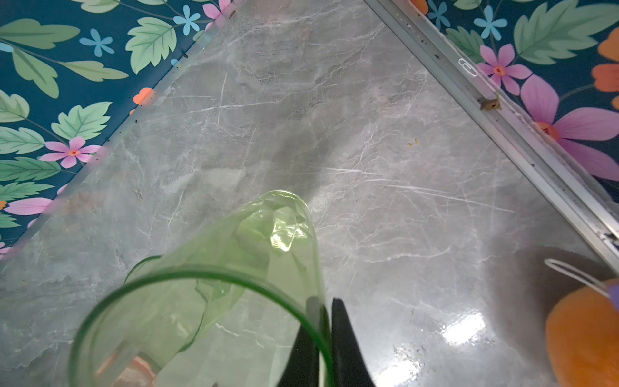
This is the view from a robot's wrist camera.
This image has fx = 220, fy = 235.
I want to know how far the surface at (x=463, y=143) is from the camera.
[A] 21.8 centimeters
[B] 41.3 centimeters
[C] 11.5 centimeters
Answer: [A]
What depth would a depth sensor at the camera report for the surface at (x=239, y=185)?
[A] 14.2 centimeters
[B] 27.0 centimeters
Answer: [B]
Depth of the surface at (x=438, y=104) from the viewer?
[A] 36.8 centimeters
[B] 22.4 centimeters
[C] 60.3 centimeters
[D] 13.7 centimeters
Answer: [B]
